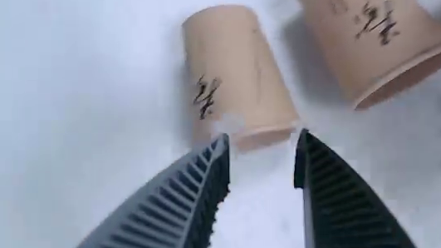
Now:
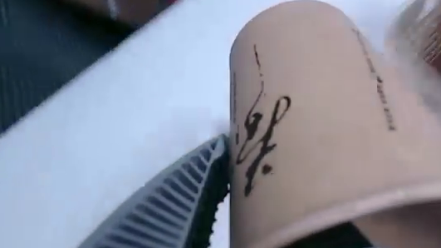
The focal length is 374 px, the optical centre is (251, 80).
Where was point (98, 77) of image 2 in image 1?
out of view
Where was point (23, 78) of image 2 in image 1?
out of view
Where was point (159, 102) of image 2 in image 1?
out of view
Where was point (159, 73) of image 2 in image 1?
out of view
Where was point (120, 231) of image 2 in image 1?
on the gripper
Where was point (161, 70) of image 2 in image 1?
out of view
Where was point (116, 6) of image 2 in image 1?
out of view
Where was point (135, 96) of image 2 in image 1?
out of view
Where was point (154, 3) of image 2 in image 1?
out of view
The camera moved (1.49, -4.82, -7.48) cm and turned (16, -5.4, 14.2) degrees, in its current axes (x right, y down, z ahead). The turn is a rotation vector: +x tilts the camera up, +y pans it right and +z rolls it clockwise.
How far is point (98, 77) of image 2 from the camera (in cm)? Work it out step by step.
Same point in image 1: out of view, so can't triangulate
Depth ≈ 47.9 cm
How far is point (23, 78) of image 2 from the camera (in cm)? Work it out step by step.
Same point in image 1: out of view, so can't triangulate
Depth ≈ 79.9 cm
